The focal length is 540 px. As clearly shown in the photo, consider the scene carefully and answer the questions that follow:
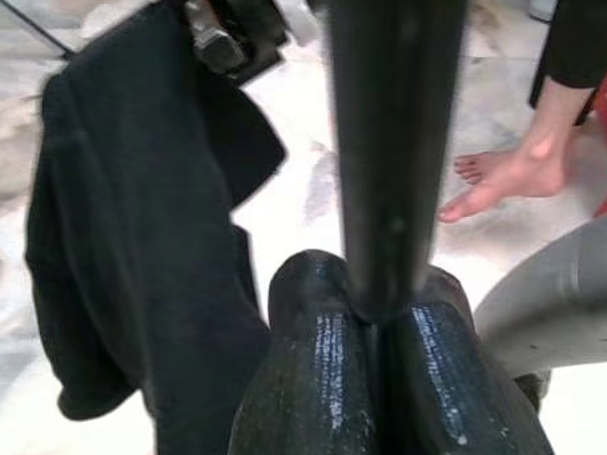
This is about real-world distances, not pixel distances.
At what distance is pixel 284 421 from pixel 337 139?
3.5 cm

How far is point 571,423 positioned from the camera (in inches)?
31.85

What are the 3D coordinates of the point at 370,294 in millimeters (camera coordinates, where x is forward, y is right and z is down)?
(69, 9, 9)

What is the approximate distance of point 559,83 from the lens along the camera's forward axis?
2.630 ft

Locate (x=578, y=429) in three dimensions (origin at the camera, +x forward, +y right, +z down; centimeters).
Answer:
(80.4, 42.4, 31.2)

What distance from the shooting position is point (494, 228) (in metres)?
1.025

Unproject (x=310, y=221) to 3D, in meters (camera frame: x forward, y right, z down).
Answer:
(1.054, 0.015, -0.011)

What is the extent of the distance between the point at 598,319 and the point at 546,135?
577 mm

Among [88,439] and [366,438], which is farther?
[88,439]

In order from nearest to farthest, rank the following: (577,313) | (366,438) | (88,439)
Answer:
(366,438), (577,313), (88,439)

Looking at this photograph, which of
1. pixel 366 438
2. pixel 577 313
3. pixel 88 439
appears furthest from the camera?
pixel 88 439

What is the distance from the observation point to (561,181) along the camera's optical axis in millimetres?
861

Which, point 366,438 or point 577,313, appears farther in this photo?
point 577,313

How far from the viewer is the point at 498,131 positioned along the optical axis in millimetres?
1155

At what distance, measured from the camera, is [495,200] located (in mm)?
890

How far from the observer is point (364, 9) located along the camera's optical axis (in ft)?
0.194

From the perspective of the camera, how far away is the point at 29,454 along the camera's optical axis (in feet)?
2.719

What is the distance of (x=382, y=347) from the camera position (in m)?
0.071

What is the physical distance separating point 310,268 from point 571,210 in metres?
1.096

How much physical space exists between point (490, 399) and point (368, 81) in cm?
4.0

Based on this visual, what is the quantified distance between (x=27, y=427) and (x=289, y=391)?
3.110ft

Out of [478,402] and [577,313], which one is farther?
[577,313]
